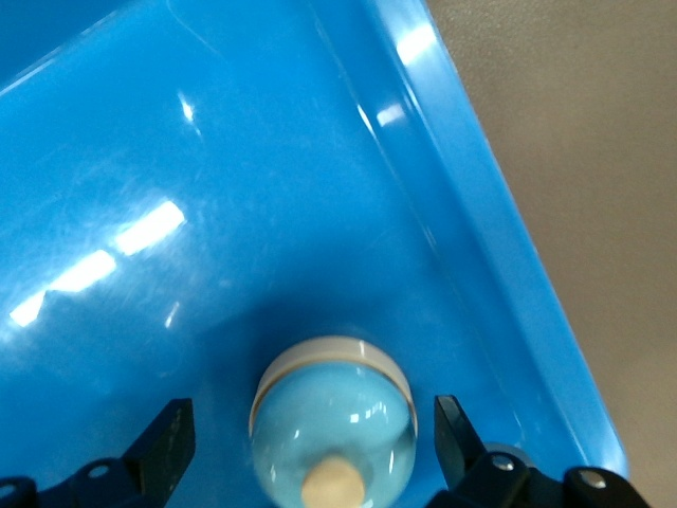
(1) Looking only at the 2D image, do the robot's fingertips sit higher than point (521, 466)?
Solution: Yes.
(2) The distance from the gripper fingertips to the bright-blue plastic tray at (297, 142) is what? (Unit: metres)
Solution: About 0.102 metres straight-line.
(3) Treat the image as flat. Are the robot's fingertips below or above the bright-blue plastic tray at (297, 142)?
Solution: The robot's fingertips appear below the bright-blue plastic tray at (297, 142) in the image.
